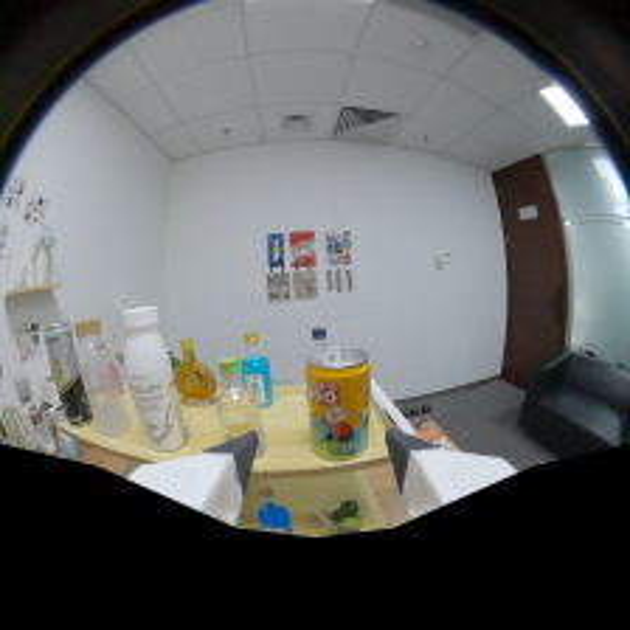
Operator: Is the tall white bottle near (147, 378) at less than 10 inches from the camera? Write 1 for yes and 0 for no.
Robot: 1
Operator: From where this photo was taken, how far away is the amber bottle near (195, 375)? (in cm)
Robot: approx. 29.9 centimeters
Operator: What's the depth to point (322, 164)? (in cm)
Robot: approx. 187.6 centimeters
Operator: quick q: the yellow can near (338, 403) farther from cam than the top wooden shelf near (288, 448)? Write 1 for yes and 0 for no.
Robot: 0
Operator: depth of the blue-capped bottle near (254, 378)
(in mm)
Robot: approx. 292 millimeters
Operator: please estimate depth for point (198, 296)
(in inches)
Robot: approx. 75.5 inches
